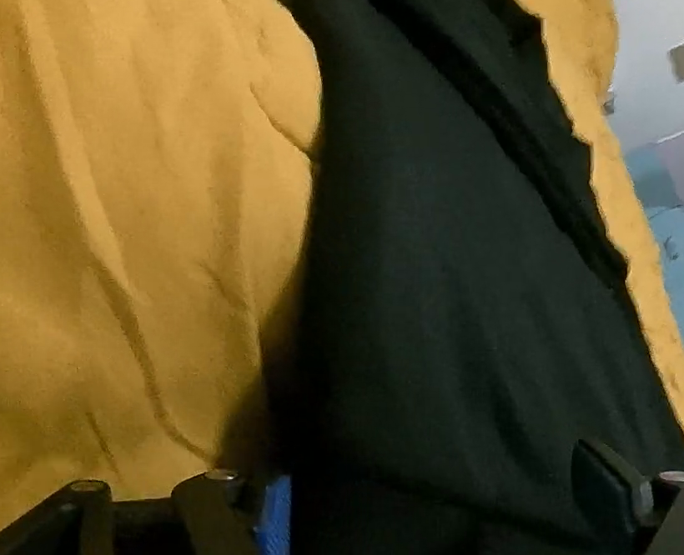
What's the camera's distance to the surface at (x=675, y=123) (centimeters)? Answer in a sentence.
The range from the camera to the surface at (x=675, y=123) is 250.6 cm.
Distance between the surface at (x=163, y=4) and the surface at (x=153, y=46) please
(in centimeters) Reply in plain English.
Straight-line distance, the surface at (x=163, y=4) to the surface at (x=153, y=46): 2.1 cm.
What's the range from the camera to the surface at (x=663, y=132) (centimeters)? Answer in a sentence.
The surface at (x=663, y=132) lies at roughly 254.9 cm from the camera.
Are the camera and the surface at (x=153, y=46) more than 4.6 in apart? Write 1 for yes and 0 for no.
1
